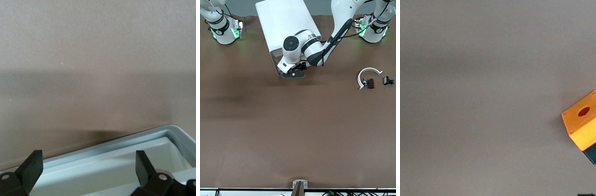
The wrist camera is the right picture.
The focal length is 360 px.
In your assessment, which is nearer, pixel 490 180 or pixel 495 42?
pixel 495 42

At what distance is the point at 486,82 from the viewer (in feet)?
1.861

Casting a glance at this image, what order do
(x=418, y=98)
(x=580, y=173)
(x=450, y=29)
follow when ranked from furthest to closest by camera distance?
(x=580, y=173) → (x=418, y=98) → (x=450, y=29)

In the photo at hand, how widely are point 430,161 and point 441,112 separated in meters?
0.096

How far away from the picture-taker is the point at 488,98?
22.75 inches

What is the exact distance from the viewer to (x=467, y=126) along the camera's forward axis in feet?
1.961

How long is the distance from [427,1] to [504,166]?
12.02 inches

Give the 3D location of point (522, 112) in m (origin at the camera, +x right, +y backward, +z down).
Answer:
(0.041, -0.587, 0.023)

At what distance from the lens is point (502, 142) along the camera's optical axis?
60.9 cm

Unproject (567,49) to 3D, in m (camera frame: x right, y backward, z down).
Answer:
(0.108, -0.545, -0.075)

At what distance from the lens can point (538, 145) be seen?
611 mm

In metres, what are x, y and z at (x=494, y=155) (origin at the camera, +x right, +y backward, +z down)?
(-0.006, -0.619, 0.097)

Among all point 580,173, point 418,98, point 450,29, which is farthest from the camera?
point 580,173

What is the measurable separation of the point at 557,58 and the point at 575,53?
29mm

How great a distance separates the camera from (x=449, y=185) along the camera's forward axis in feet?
2.110

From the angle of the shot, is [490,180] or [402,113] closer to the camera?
[402,113]

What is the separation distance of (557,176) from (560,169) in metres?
0.014

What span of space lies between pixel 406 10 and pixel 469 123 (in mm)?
207

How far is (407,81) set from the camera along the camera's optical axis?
56.7 centimetres

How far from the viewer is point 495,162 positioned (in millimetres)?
625

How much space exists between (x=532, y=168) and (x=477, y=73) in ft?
0.651

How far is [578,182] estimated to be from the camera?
640 mm

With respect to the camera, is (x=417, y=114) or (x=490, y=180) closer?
(x=417, y=114)
